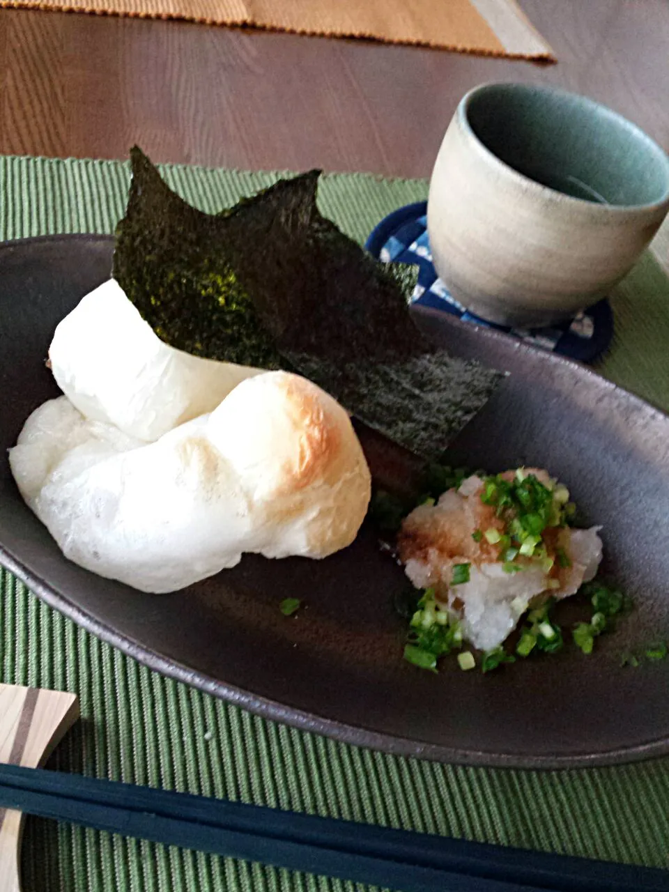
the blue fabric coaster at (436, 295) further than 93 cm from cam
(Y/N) N
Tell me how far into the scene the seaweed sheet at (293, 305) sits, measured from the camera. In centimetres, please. approximately 36.7 cm
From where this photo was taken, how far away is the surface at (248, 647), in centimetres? approximately 32.7 cm
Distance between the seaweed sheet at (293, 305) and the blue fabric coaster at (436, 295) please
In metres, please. approximately 0.095 m
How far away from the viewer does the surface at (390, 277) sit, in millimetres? approximately 381 mm
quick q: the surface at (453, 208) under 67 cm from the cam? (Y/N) Y
